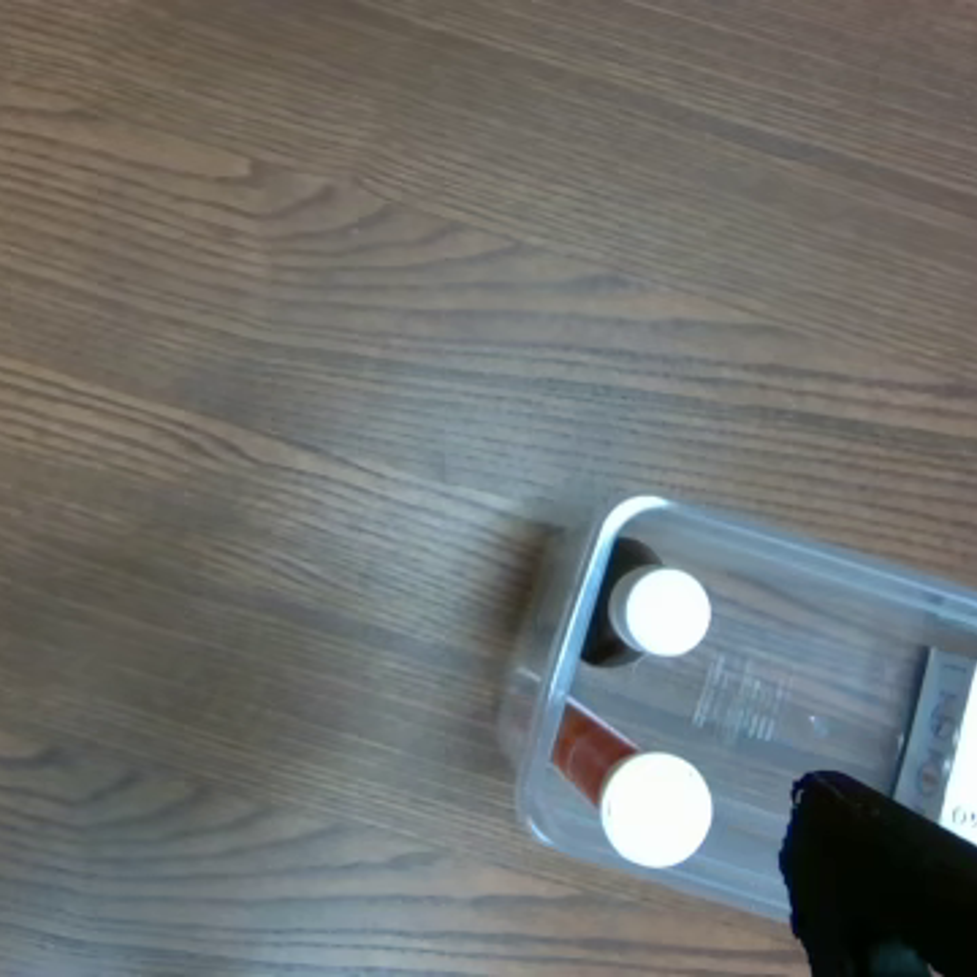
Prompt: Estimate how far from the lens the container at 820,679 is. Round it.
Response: 0.42 m.

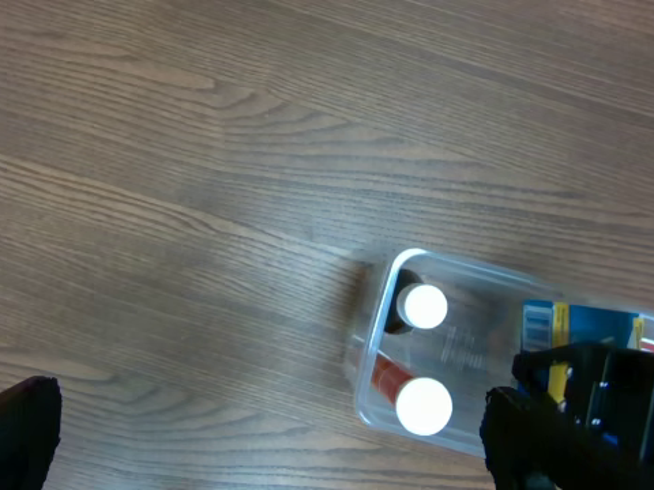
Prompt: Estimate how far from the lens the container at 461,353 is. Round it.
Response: 0.41 m.

